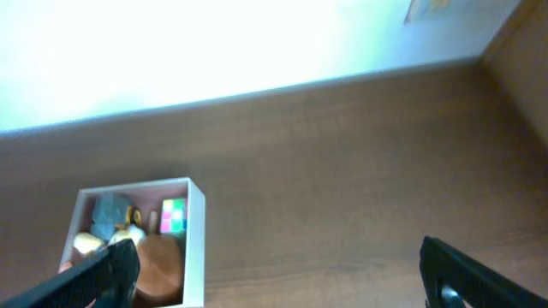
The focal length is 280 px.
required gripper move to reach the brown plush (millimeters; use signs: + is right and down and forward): (-164, 269, 209)
